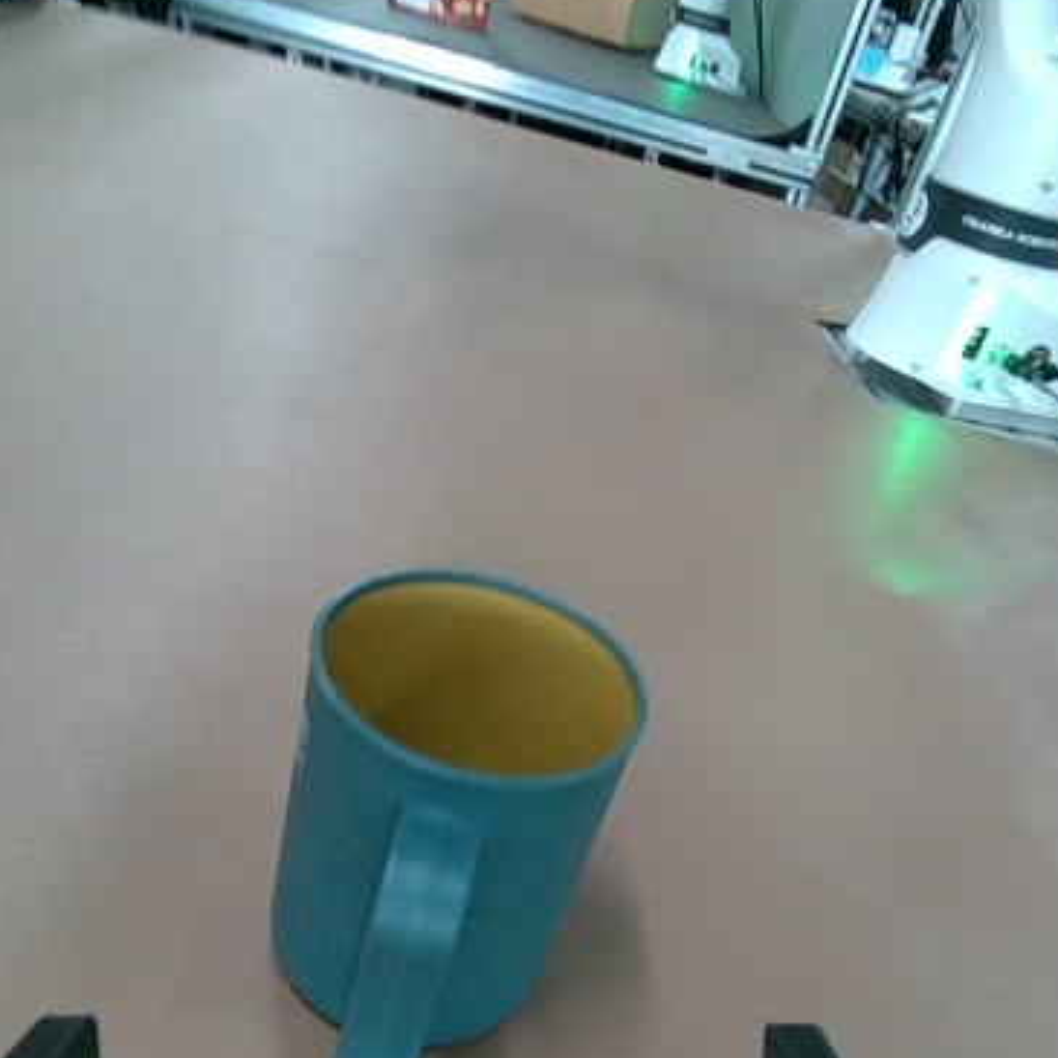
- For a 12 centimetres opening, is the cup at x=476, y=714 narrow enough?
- yes
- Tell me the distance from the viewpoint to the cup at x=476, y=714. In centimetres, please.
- 30.7 centimetres
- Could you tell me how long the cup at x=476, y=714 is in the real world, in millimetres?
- 120 millimetres
